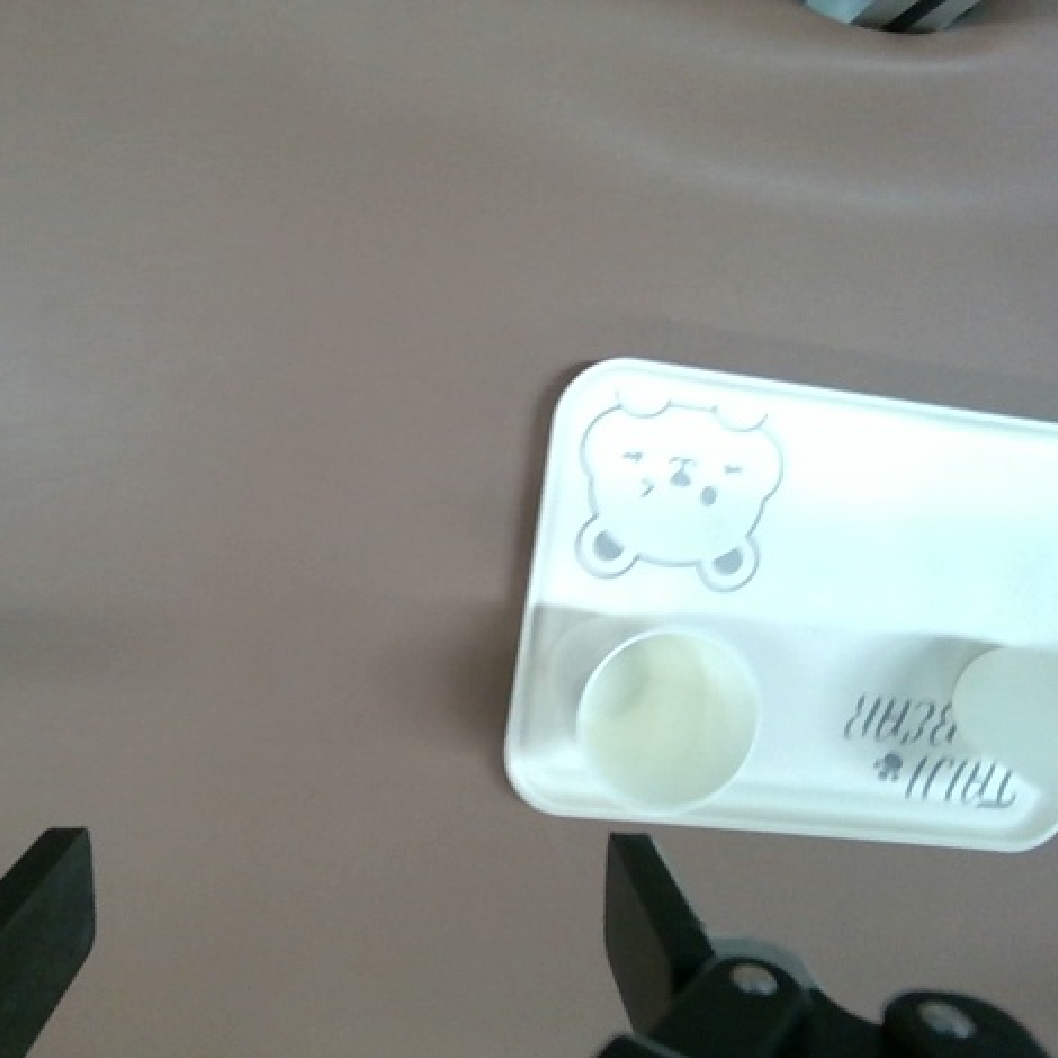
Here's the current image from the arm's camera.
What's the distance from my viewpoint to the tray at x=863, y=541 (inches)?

17.1 in

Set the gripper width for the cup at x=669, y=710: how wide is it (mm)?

80 mm

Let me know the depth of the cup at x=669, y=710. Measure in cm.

41.3 cm

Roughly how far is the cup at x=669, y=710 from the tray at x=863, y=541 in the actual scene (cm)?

13.3 cm

